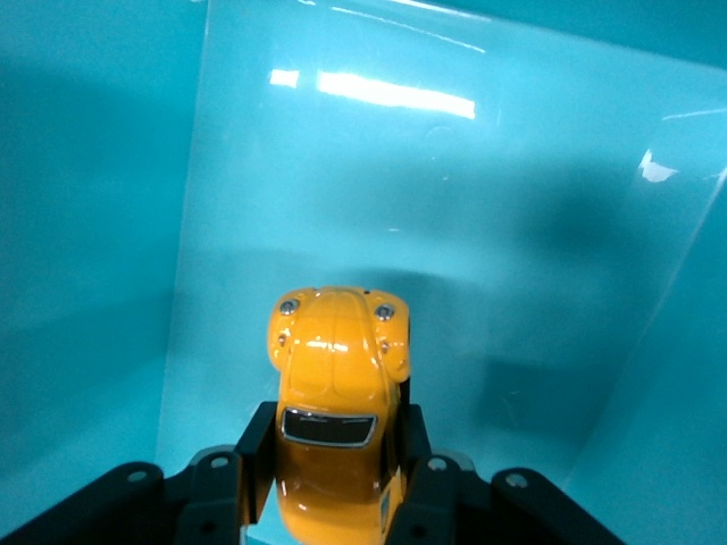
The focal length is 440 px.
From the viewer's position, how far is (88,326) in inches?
6.80

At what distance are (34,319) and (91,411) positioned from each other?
0.197 feet

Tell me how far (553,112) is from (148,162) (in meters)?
0.163

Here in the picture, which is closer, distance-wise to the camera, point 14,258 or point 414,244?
point 14,258

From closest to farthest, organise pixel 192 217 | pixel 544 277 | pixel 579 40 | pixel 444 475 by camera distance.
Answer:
1. pixel 444 475
2. pixel 579 40
3. pixel 544 277
4. pixel 192 217

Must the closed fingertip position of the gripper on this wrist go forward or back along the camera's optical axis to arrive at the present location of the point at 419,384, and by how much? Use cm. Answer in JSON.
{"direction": "forward", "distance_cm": 5.3}

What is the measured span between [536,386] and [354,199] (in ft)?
0.398

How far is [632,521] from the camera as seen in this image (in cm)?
17.2

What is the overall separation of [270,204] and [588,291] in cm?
14.7

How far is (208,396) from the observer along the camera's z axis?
0.790ft

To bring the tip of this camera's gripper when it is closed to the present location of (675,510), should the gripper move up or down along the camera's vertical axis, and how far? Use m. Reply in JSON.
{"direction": "down", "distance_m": 0.021}

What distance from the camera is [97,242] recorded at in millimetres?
163

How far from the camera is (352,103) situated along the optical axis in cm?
18.6

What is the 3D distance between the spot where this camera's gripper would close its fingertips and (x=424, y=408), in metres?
0.069

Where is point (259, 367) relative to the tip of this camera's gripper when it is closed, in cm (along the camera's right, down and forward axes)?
(-4.6, -1.5, 6.6)

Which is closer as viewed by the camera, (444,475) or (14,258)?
(444,475)

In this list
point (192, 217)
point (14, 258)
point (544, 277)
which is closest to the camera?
point (14, 258)

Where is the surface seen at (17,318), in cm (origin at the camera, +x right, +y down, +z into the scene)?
(-11.5, 1.3, 14.3)

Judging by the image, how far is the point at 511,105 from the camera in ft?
0.573

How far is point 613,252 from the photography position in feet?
0.600

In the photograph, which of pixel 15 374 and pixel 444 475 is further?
pixel 15 374

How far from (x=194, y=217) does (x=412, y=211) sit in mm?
105

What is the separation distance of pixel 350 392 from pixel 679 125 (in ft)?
0.519

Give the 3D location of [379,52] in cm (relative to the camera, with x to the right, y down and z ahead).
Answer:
(0.5, -9.1, 17.8)

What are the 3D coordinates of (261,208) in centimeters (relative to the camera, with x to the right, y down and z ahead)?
(-4.9, -3.2, 20.5)

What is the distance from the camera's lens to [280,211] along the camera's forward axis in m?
0.204

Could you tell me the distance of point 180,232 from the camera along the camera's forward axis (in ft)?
0.700
